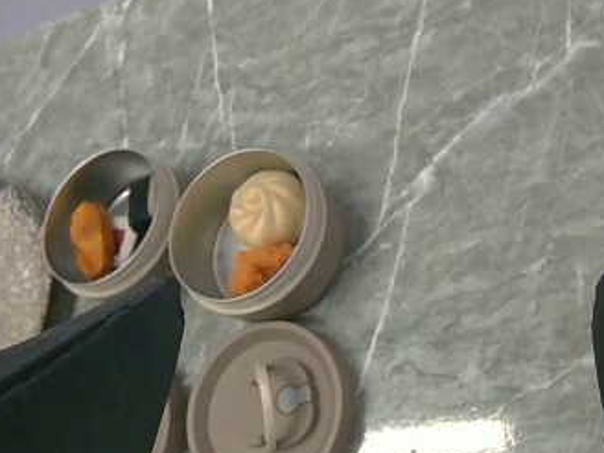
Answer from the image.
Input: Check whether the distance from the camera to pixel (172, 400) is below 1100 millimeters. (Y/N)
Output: Y.
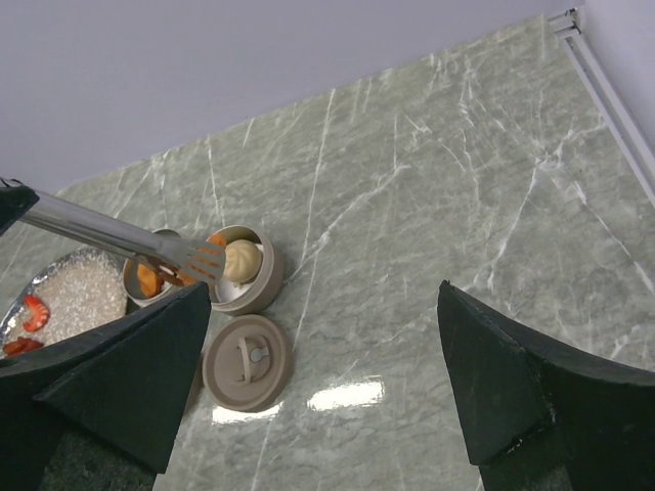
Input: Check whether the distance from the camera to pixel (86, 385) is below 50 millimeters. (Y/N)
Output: N.
